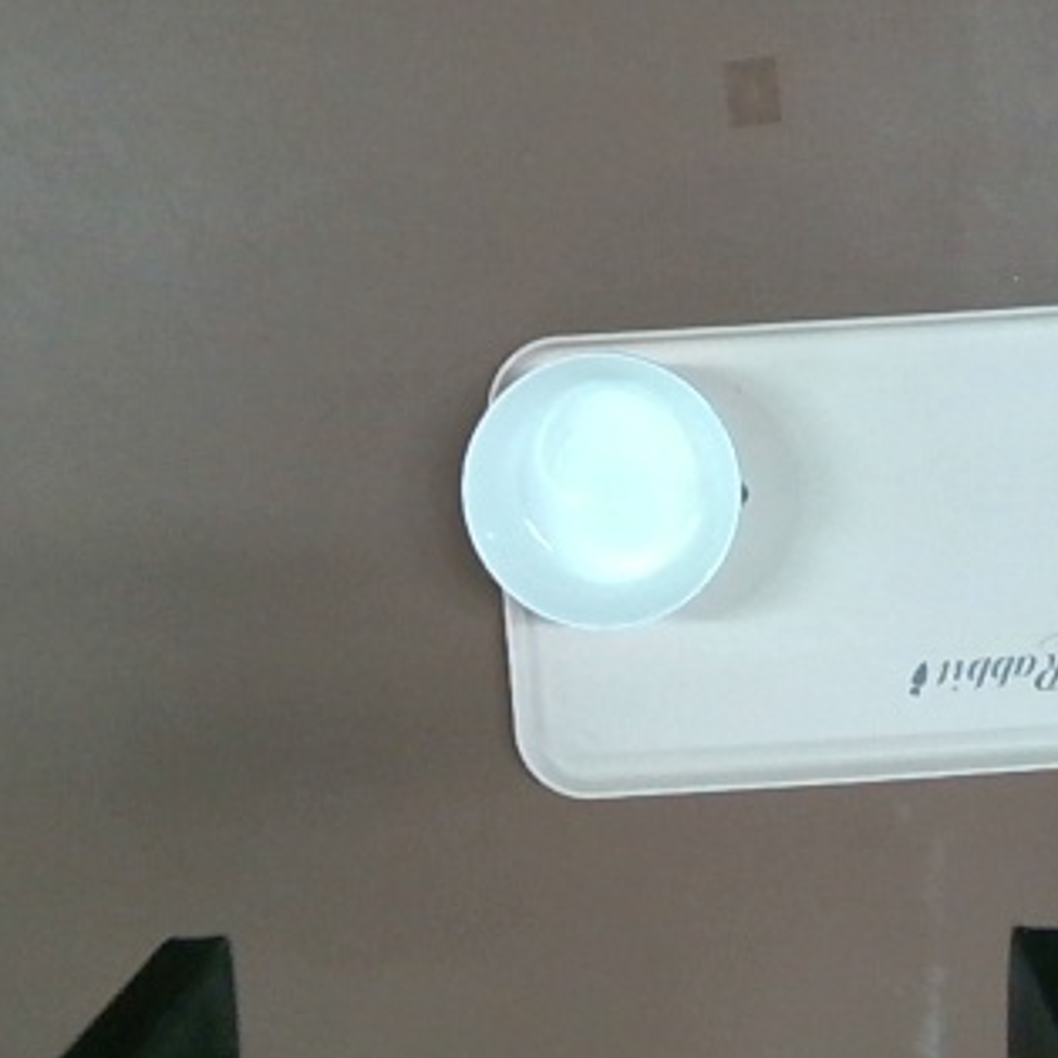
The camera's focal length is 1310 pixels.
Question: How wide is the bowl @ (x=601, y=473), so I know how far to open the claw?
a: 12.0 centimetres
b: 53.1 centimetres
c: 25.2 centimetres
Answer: a

